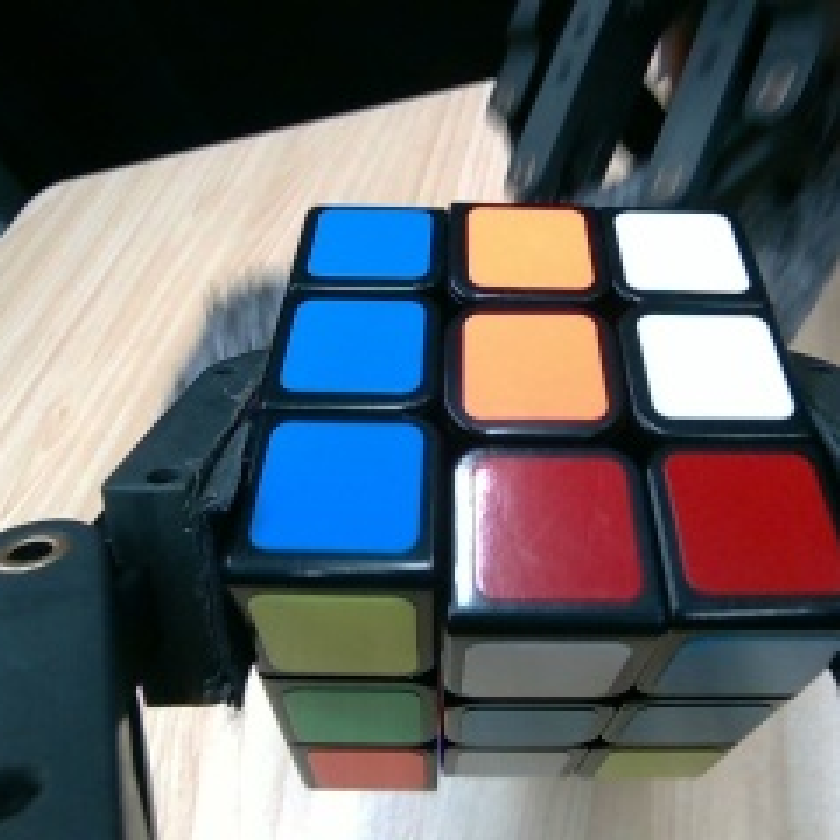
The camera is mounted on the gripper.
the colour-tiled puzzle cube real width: 0.063 meters
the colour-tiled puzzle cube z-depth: 0.076 meters
